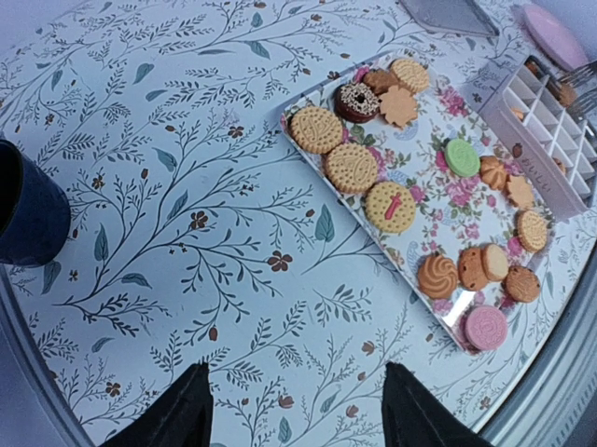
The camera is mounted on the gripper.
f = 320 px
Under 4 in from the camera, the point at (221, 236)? No.
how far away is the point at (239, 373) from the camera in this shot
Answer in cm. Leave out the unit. 22.7
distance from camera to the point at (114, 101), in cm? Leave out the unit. 27.8
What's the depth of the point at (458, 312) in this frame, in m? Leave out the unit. 0.263
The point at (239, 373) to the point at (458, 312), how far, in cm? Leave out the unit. 20.3
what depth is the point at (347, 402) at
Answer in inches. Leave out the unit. 9.1
